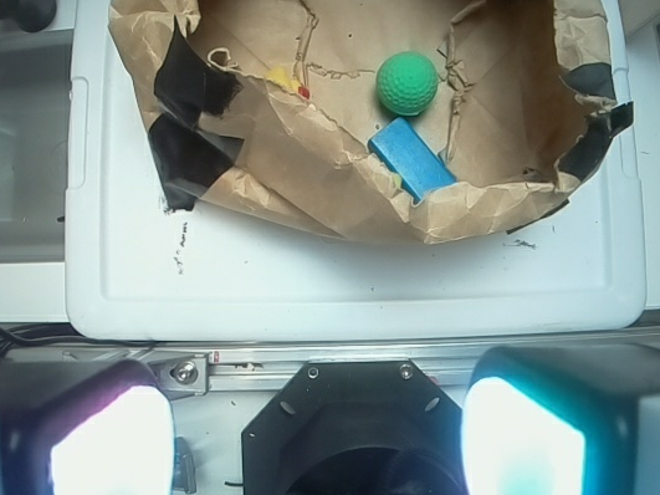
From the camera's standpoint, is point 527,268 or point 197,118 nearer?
point 197,118

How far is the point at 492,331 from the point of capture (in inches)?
11.40

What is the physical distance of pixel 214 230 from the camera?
28.6cm

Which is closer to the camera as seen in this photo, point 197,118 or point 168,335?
point 197,118

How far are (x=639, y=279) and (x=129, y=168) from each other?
378 mm

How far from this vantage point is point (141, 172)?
0.286 m

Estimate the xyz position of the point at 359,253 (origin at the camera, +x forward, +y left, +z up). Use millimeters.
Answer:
(288, -21, -4)

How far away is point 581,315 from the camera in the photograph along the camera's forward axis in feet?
0.958

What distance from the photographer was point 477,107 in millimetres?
291

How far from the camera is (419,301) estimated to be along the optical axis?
0.947ft

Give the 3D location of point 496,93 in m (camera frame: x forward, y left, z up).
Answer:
(0.290, -0.118, 0.108)

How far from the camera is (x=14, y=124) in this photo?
11.96 inches

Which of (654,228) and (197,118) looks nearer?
(197,118)

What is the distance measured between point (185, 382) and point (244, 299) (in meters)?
0.071

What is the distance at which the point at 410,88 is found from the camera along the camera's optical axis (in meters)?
0.262

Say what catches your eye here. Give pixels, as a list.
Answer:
- duck (285,80)

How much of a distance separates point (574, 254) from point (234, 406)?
0.863 ft

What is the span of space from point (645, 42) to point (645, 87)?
0.037 m
